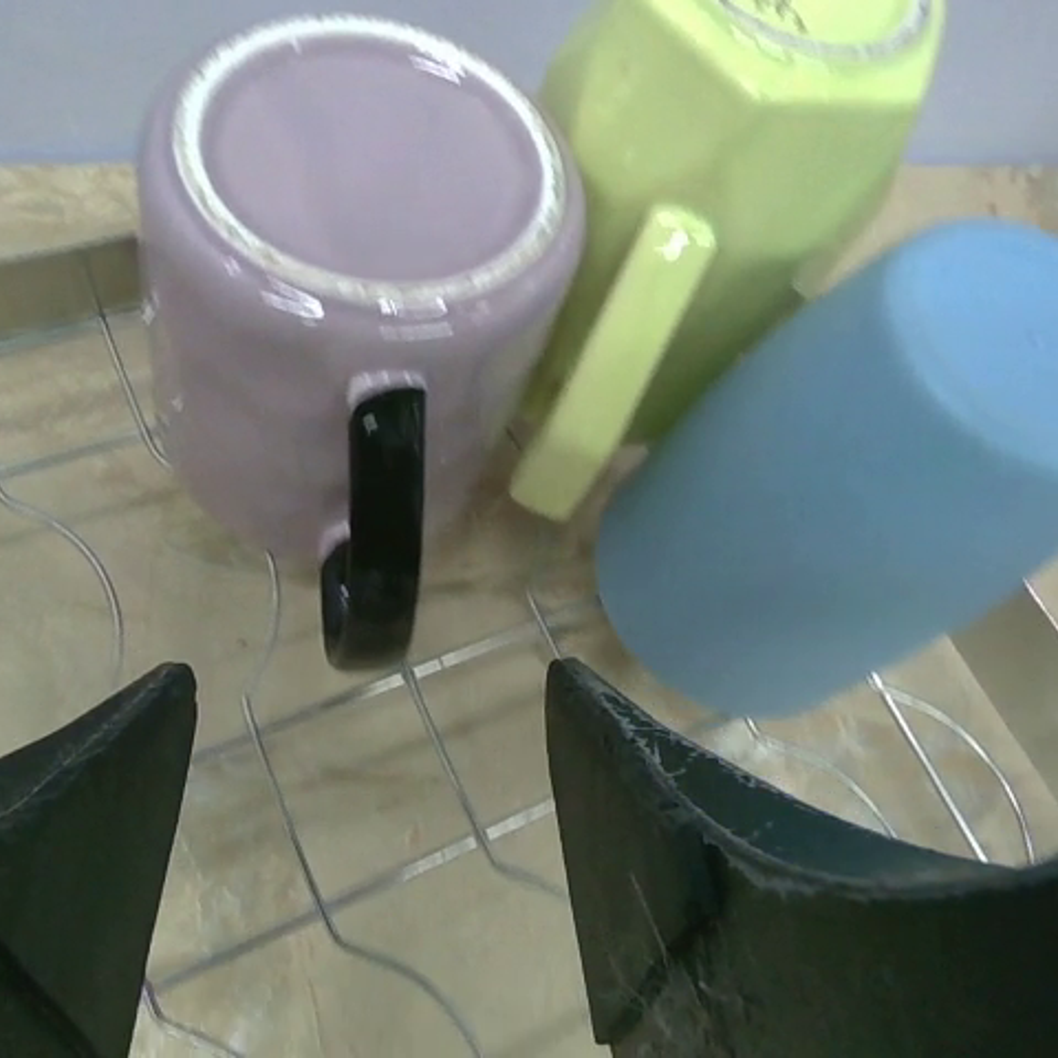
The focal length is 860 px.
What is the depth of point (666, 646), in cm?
20.5
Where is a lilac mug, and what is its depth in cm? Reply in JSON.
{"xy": [364, 203], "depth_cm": 15.0}
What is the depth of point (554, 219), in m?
0.153
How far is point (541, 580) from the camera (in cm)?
27.4
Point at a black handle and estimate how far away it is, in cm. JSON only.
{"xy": [373, 567], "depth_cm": 15.4}
